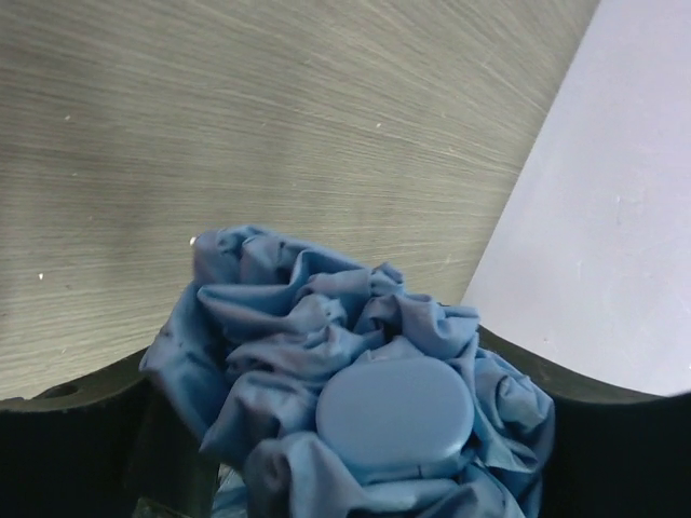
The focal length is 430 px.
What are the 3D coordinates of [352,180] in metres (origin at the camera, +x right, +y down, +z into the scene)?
(0.005, -0.066, 0.346)

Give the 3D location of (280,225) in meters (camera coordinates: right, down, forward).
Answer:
(-0.048, -0.026, 0.310)

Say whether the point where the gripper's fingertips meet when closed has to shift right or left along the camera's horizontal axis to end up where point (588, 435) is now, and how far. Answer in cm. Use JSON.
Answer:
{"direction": "right", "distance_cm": 3.5}

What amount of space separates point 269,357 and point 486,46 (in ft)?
1.378

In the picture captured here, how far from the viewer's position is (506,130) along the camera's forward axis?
521 millimetres

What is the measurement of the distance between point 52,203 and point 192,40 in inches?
4.04

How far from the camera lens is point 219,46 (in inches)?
8.57

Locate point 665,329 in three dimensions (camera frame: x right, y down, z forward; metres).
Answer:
(0.425, 0.091, 0.558)

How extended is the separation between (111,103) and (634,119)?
63.1 centimetres

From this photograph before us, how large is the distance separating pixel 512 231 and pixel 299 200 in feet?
1.493

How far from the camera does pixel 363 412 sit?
0.069 meters

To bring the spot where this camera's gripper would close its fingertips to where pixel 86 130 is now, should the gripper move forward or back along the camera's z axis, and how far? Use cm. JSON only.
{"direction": "forward", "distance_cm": 4.1}

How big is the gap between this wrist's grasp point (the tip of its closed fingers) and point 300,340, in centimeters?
7.1

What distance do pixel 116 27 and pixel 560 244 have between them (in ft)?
2.028

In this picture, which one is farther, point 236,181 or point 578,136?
point 578,136

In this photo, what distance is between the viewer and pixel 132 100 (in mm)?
199

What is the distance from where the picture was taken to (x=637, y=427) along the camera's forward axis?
47 millimetres

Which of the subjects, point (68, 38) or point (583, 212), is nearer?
point (68, 38)

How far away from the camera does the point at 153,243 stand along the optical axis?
0.241 m

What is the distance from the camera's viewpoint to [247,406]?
0.234ft

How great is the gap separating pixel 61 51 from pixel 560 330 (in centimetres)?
67.2

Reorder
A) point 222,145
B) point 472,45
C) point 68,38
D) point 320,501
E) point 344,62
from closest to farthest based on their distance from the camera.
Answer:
point 320,501
point 68,38
point 222,145
point 344,62
point 472,45

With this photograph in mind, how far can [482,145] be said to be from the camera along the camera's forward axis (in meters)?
0.490

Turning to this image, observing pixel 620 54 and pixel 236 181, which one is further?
pixel 620 54

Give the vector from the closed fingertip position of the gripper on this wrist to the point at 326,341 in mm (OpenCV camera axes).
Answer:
(0, -3, -71)

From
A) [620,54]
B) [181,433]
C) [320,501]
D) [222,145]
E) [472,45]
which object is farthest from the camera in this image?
[620,54]

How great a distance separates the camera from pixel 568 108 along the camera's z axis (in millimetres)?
608
